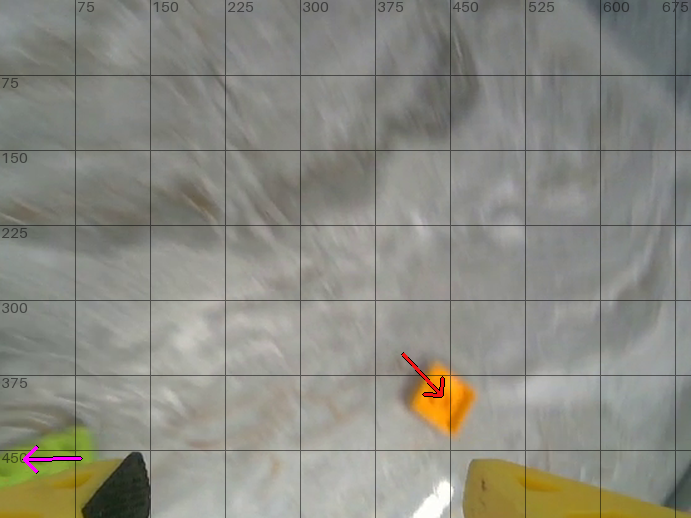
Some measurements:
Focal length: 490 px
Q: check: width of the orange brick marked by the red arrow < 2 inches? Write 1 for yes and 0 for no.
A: 1
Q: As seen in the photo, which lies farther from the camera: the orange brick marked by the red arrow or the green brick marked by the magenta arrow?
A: The orange brick.
